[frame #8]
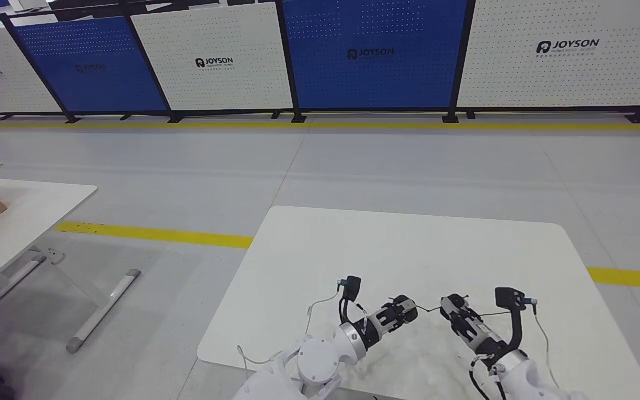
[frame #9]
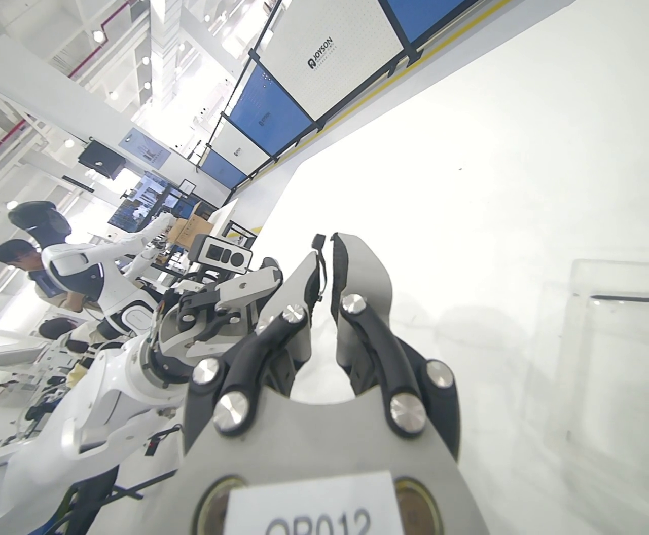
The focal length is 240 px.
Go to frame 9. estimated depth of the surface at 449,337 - 18.4 centimeters
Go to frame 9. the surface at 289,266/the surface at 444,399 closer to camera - The surface at 444,399
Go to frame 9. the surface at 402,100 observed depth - 177.7 centimeters
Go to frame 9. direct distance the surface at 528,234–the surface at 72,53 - 602.0 centimeters
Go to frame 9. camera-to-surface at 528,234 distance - 18.2 centimeters
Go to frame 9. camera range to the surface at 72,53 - 338.7 centimeters
